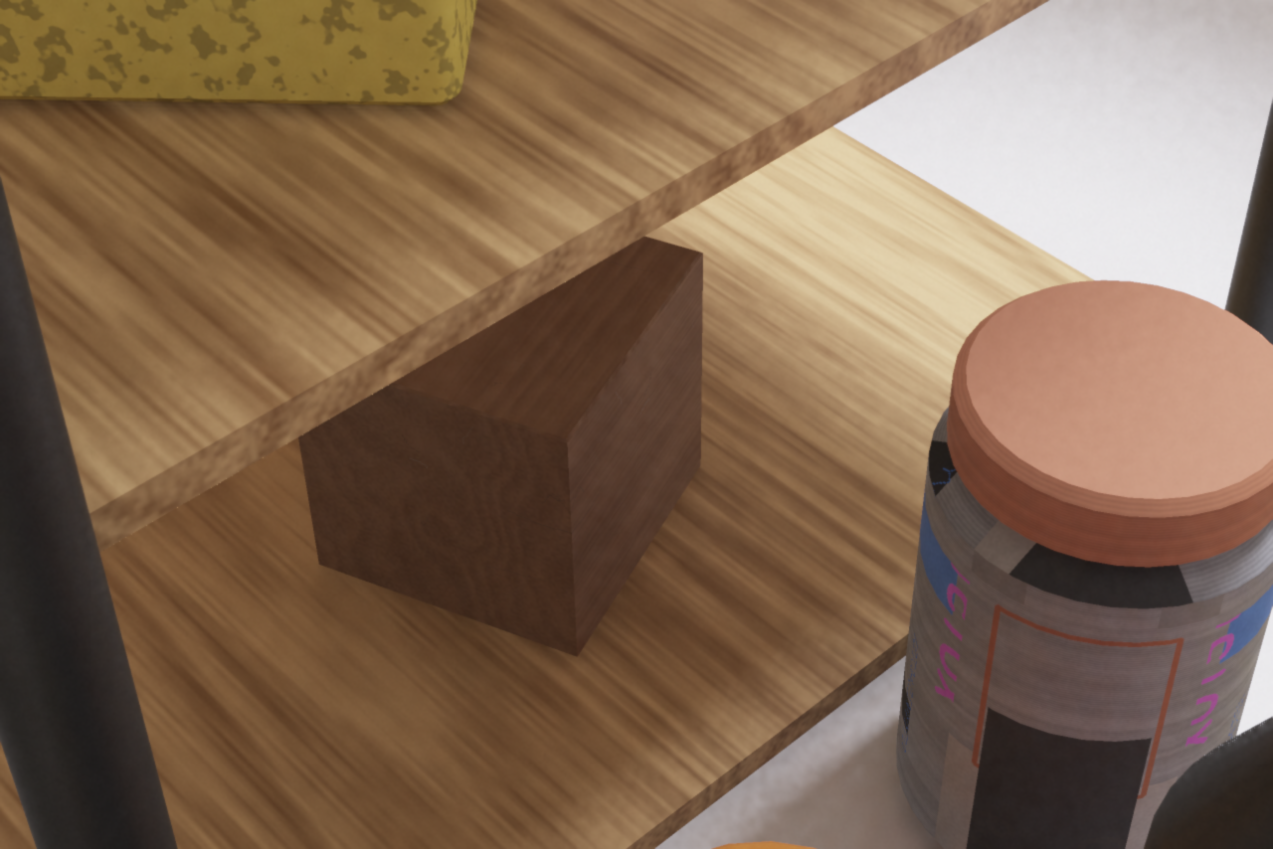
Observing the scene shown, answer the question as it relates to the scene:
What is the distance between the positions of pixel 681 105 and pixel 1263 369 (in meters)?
0.107

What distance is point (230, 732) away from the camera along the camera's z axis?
0.424 meters

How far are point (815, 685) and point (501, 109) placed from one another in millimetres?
157

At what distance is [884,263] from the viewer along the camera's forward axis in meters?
0.526

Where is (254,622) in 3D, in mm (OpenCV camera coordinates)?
(-78, 41, 445)

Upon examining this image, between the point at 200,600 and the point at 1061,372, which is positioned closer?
the point at 1061,372

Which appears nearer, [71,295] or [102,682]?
[102,682]

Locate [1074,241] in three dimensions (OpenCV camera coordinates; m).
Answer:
(0.109, -0.046, 0.543)

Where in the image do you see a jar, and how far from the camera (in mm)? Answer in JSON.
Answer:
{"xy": [1087, 566], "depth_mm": 343}

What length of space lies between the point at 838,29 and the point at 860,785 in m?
0.157

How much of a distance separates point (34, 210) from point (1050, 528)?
15.9 centimetres

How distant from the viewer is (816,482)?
1.549 feet

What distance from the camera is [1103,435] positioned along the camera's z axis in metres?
0.341

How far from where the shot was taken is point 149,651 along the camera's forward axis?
439 mm

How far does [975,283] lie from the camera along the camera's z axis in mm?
520

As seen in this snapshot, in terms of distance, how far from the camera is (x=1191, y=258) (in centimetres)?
53.7

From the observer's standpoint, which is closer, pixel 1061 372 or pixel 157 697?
pixel 1061 372

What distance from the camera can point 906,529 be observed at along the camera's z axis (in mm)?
462
